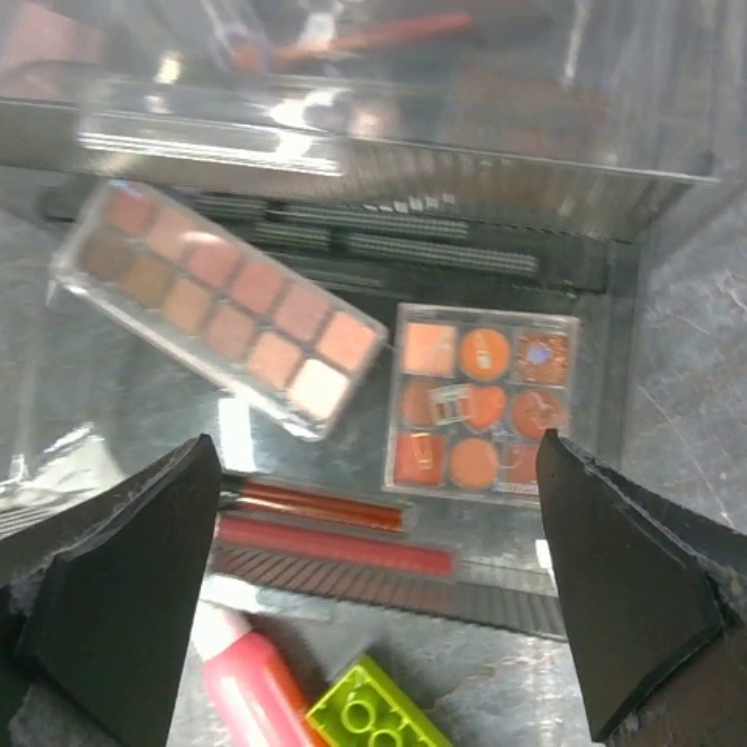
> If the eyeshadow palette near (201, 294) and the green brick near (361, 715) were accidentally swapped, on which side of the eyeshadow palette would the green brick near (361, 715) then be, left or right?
left
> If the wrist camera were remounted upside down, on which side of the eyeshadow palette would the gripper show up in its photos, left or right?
left
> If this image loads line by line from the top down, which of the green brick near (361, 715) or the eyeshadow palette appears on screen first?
the eyeshadow palette
